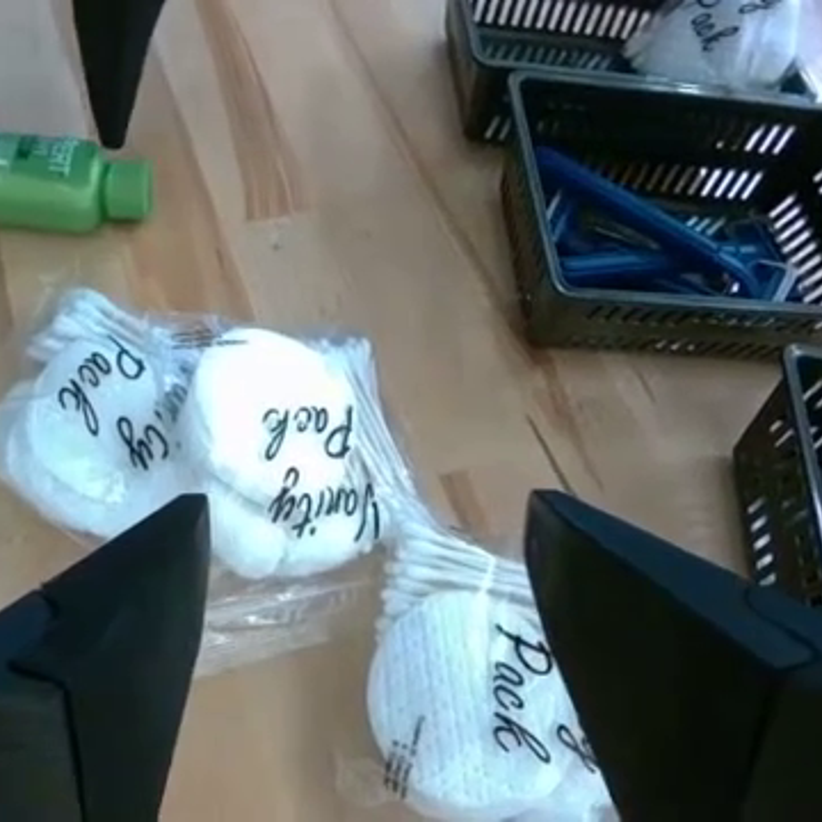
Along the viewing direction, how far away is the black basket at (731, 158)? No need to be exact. 13 inches.
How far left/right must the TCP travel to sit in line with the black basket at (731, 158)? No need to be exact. 7 inches to the right.
